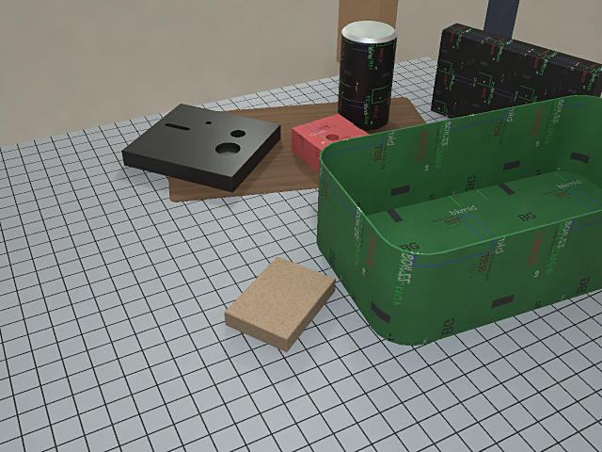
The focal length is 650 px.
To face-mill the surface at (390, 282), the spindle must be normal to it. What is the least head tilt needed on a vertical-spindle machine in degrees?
90
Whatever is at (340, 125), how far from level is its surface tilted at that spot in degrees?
0
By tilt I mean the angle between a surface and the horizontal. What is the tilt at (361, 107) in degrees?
90
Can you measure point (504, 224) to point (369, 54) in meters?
0.251
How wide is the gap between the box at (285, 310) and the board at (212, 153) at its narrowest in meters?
0.136
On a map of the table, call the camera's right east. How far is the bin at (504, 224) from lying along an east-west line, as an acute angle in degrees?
22
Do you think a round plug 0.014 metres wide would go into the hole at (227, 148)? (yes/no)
Yes
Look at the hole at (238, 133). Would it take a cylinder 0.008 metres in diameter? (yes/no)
Yes
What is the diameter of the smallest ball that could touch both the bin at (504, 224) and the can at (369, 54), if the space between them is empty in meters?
0.153
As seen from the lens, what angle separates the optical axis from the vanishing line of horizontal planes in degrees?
37
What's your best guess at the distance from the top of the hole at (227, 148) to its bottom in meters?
0.007
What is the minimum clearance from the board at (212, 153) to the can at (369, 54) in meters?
0.081
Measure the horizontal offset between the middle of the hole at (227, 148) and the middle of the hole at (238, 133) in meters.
0.036
